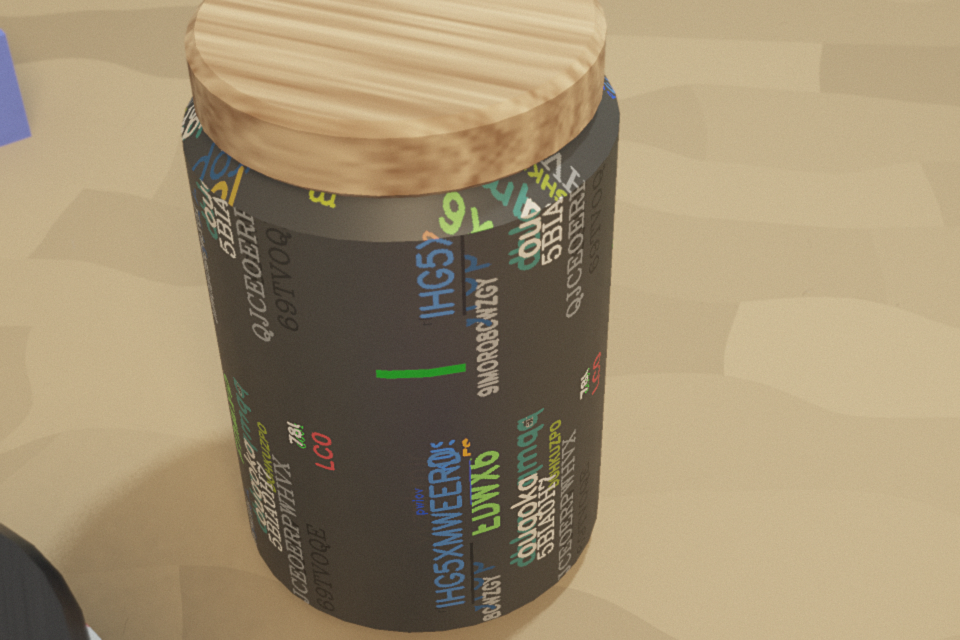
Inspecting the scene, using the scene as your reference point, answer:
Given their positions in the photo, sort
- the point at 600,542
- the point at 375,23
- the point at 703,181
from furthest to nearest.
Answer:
the point at 703,181 > the point at 600,542 > the point at 375,23

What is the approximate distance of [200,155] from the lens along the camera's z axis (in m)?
0.251

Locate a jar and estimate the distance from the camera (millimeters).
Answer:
[409,290], 241 millimeters

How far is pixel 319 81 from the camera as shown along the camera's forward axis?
235 mm

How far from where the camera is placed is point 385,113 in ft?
0.744

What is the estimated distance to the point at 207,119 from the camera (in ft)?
0.799

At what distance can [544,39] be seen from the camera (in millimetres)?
244

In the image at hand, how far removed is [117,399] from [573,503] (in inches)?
5.21

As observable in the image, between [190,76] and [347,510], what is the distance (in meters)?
0.089

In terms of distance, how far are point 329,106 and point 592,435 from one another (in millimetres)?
101

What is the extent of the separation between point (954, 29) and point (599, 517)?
0.270m

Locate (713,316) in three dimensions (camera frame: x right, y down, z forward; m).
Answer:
(0.064, -0.001, 0.387)

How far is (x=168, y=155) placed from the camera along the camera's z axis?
0.453 meters

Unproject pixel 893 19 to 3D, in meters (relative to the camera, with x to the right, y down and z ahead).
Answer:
(0.149, -0.109, 0.514)

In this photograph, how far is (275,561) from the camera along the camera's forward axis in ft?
1.009

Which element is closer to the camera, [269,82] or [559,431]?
[269,82]

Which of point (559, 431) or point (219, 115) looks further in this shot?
point (559, 431)

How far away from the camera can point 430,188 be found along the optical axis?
0.232 metres
